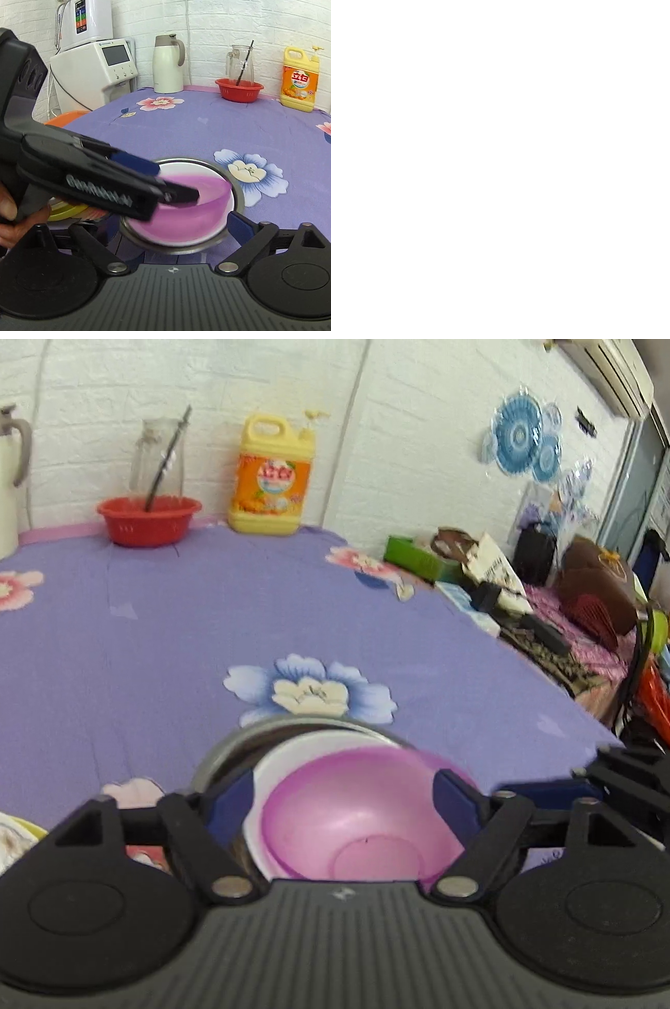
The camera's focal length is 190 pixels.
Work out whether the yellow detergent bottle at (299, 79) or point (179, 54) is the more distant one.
Point (179, 54).
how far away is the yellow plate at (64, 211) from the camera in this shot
21.4 cm.
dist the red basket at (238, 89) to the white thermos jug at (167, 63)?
30.5 cm.
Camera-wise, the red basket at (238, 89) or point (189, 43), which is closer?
The red basket at (238, 89).
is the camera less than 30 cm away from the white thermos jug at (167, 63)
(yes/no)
No.
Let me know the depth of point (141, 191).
9.1 cm.
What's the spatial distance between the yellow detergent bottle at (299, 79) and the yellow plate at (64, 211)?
75.1 cm.
